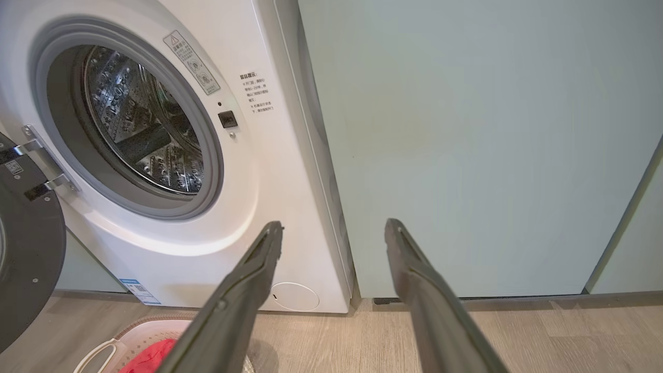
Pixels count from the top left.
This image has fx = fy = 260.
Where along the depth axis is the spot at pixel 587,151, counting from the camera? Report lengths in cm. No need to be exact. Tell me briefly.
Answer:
30 cm from the camera.
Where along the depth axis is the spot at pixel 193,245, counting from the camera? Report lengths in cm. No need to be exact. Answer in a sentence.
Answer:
The depth is 52 cm.
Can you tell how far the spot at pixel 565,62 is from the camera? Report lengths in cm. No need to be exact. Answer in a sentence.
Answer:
It's roughly 26 cm from the lens.
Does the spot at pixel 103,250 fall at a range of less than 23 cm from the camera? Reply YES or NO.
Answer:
NO
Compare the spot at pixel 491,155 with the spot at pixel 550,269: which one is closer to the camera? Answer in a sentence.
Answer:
The spot at pixel 491,155 is closer.
